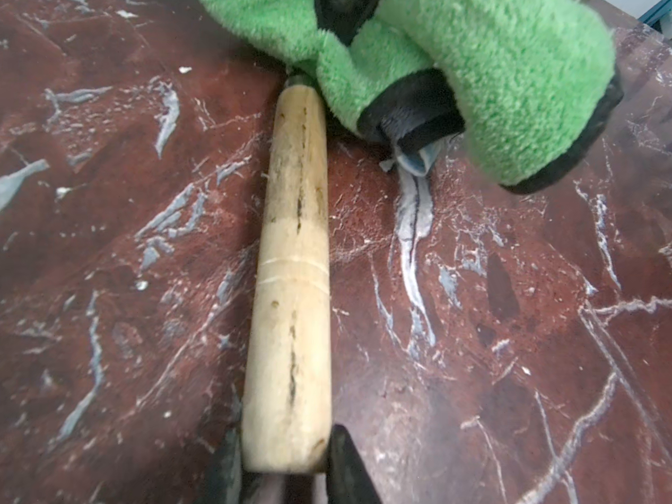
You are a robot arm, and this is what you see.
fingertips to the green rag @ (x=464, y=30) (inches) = 4.7
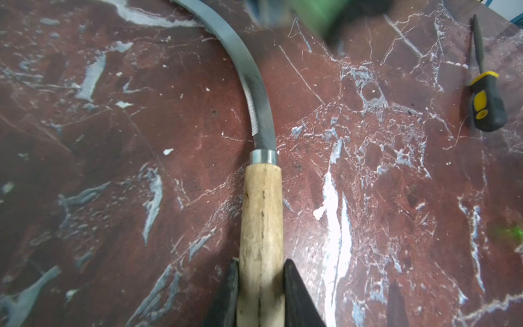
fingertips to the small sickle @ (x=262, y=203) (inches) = 1.3
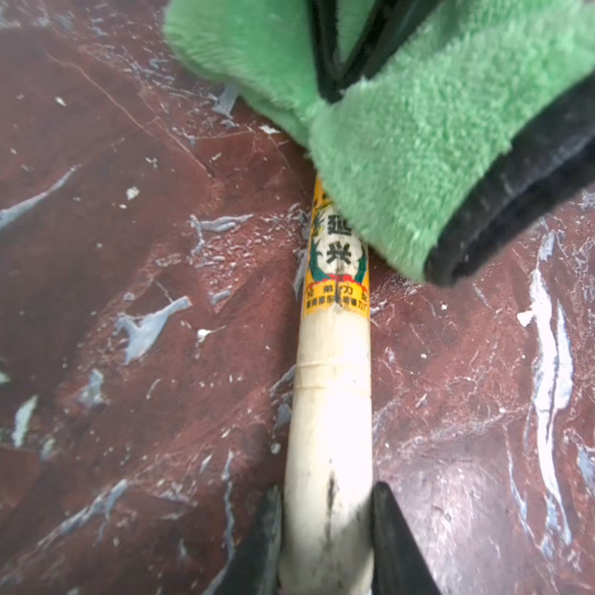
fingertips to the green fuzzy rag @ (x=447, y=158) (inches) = 3.6
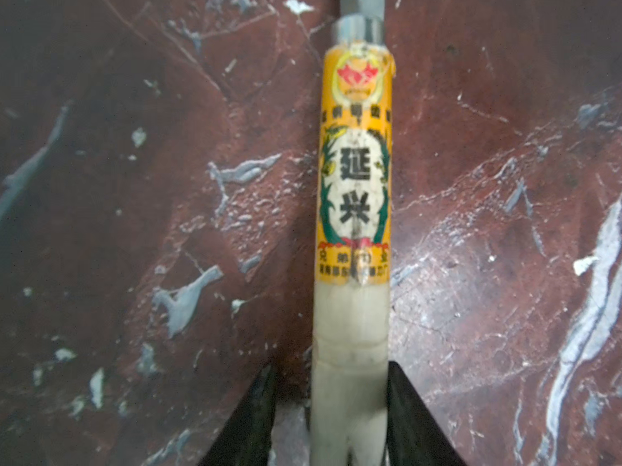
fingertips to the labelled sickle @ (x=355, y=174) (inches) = 2.5
